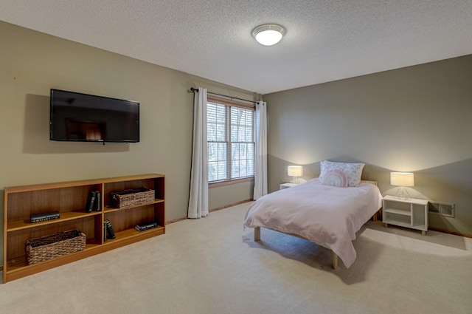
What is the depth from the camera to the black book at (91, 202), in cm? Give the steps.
Edges: (93, 190), (88, 212)
Actual span across the view ≈ 26.6 cm
Apparent span = √((93 − 88)² + (212 − 190)²) = 23 px
Focal length ≈ 230 px
Distance from the camera = focal length × actual span ÷ apparent span = 230 × 26.6 ÷ 23 = 266.0 cm
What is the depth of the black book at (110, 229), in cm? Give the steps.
Edges: (107, 219), (110, 239)
Actual span across the view ≈ 25.0 cm
Apparent span = √((110 − 107)² + (239 − 219)²) = 20 px
Distance from the camera = focal length × actual span ÷ apparent span = 230 × 25.0 ÷ 20 = 287.5 cm
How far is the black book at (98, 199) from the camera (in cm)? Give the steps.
Edges: (99, 191), (97, 211)
Actual span across the view ≈ 24.5 cm
Apparent span = √((99 − 97)² + (211 − 191)²) = 20 px
Distance from the camera = focal length × actual span ÷ apparent span = 230 × 24.5 ÷ 20 = 281.8 cm
